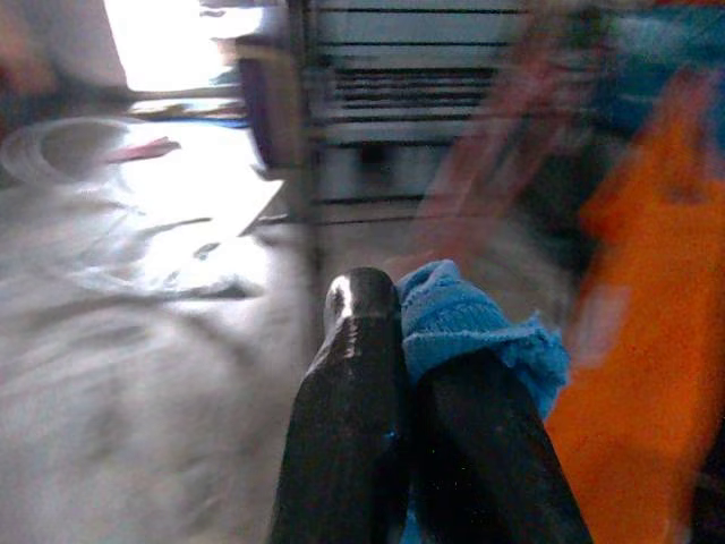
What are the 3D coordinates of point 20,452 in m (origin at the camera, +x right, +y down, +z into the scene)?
(-0.638, 0.336, 0.842)

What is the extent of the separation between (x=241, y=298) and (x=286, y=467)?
3.815 feet

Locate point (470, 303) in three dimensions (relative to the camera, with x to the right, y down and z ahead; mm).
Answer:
(15, 5, 67)

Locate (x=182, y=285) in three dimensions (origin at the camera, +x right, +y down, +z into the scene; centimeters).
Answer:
(-48.2, 3.8, 120.2)

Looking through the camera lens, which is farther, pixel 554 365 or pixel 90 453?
pixel 90 453

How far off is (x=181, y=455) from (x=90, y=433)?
190 mm

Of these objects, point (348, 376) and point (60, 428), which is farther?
point (60, 428)

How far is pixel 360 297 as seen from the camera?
0.075 metres

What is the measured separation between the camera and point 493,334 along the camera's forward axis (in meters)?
0.062

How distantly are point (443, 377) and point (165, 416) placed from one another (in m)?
0.969

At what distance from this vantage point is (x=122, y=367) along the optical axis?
983mm

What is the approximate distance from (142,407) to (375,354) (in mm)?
995

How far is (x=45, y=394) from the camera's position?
36.50 inches

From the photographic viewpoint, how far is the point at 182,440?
34.16 inches

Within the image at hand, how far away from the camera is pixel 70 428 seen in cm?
87.6

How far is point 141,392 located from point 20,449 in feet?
0.707

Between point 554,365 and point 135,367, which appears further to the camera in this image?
point 135,367

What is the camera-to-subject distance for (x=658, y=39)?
36.59 inches

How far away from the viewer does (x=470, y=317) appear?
6.6 cm

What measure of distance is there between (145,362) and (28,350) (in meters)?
0.269

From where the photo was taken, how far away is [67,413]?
2.951 feet
